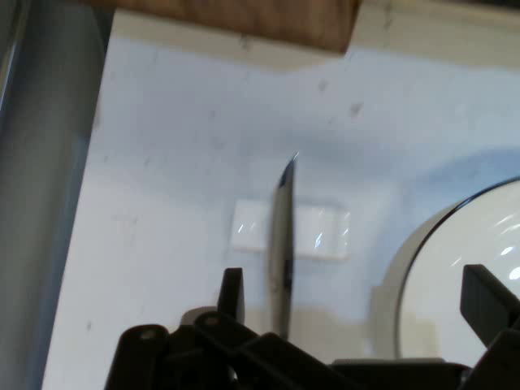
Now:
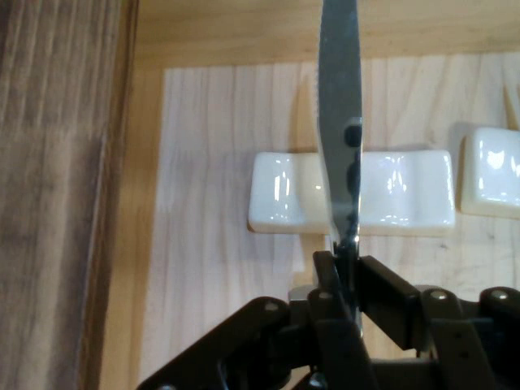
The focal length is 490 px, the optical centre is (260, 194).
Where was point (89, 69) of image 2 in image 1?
out of view
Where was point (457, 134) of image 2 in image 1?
out of view
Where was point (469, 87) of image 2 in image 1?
out of view
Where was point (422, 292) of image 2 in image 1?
on the gripper
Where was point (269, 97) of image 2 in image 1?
out of view
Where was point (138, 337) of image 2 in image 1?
out of view
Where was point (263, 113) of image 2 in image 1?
out of view
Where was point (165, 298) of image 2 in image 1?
out of view
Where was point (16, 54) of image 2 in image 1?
out of view
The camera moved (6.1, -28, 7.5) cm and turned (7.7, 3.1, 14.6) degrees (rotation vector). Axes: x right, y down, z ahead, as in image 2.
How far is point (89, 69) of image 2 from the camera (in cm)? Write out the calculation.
In image 1: out of view, so can't triangulate
Depth by eye ≈ 19.6 cm
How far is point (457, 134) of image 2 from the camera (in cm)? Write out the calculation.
In image 1: out of view, so can't triangulate
Depth by eye ≈ 27.1 cm
